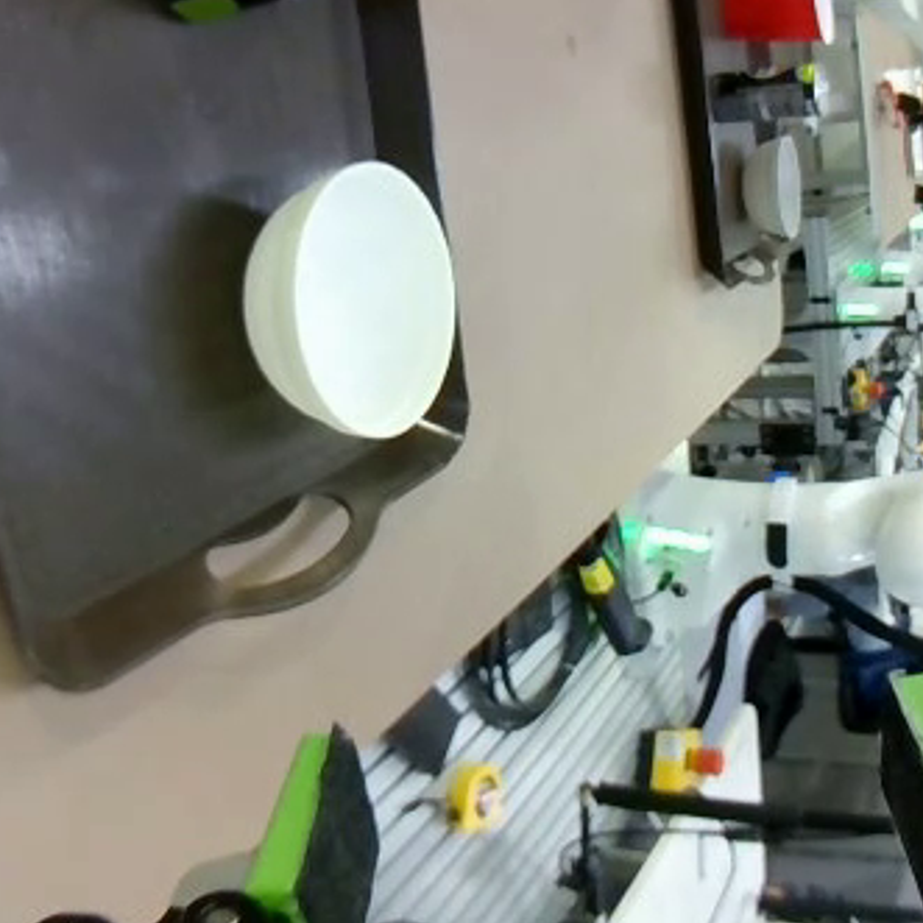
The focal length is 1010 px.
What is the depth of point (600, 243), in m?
0.766
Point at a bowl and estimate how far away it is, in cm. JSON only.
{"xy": [352, 294], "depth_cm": 39.5}
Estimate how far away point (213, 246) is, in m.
0.407
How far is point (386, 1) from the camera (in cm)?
47.5
